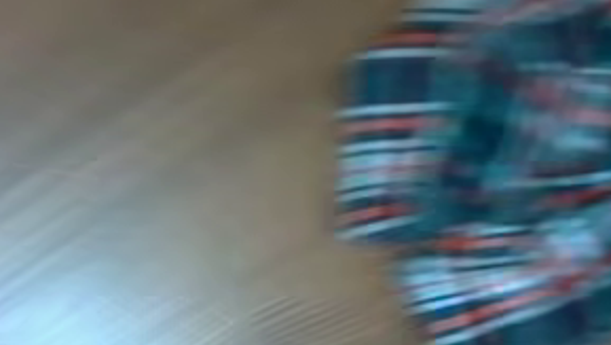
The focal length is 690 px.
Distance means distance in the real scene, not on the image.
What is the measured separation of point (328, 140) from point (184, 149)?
68 mm

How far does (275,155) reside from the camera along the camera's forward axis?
312mm

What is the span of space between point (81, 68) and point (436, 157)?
175mm

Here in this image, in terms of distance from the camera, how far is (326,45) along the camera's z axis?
0.303 m

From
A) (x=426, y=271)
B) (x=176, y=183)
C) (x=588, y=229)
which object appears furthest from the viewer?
(x=176, y=183)

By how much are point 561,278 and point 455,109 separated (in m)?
0.076

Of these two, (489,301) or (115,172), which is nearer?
(489,301)

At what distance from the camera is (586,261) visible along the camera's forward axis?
25.3 centimetres

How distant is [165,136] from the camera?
32.5 centimetres

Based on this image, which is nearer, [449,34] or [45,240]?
[449,34]

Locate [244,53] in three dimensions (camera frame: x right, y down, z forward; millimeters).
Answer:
(-27, -54, 312)

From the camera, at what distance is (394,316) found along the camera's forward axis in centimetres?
30.4

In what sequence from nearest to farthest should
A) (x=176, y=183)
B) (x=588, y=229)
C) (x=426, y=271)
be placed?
(x=588, y=229), (x=426, y=271), (x=176, y=183)

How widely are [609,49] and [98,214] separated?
0.238m

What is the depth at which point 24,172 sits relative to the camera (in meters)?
0.344

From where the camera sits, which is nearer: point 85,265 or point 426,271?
point 426,271

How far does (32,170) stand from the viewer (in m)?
0.343

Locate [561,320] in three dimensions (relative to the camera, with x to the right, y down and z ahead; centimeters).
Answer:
(10.0, 5.8, 26.3)

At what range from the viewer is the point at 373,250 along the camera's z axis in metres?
0.304

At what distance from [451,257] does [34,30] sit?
22.4cm

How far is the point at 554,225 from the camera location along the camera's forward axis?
0.832ft

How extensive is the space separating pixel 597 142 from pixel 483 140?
1.66 inches

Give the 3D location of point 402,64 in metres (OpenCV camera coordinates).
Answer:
(0.040, -0.044, 0.279)
